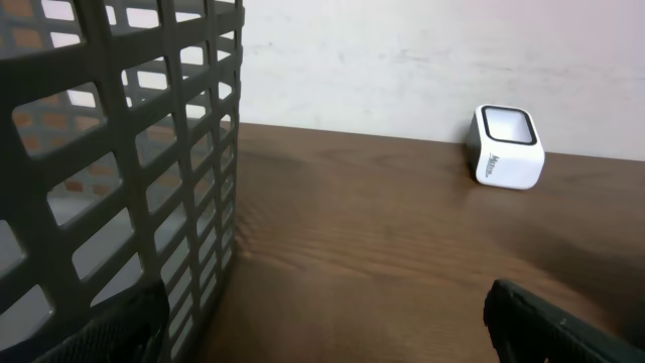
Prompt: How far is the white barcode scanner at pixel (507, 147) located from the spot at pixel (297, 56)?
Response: 34.8 cm.

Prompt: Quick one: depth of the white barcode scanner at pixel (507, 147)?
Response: 44.7 cm.

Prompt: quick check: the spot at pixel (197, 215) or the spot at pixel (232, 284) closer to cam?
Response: The spot at pixel (197, 215).

